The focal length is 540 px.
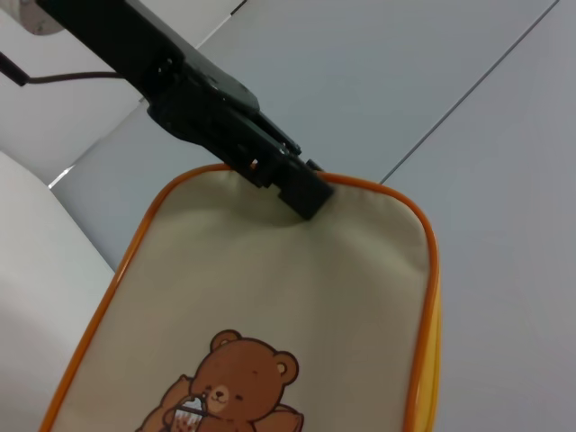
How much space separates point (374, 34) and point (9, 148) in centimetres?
51.1

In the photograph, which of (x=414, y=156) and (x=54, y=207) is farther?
(x=54, y=207)

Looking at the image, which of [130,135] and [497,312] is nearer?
[497,312]

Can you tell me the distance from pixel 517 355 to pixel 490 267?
0.083 meters

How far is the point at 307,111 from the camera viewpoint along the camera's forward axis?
689 mm

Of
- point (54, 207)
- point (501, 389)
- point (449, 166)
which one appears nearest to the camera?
point (501, 389)

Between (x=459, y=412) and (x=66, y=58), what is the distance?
2.077 ft

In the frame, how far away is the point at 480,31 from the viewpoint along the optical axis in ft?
2.113

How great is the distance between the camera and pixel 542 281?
1.617ft

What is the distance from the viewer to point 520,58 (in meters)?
0.607

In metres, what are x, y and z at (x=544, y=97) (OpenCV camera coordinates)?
(0.261, -0.125, 0.575)

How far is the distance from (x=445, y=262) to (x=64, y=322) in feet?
1.158

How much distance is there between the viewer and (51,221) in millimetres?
665

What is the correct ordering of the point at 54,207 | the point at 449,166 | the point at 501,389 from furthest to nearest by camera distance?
the point at 54,207
the point at 449,166
the point at 501,389

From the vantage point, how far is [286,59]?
74.6 centimetres

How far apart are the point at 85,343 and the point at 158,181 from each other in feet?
1.616

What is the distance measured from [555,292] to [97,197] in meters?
0.580

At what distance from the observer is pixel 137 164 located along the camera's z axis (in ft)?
2.490

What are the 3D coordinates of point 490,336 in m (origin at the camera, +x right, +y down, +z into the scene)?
(0.174, 0.106, 0.488)

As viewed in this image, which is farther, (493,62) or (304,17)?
(304,17)

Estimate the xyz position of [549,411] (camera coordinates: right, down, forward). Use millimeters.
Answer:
(207, 158, 446)

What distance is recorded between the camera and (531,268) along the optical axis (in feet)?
1.644

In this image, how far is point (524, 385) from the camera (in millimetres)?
461
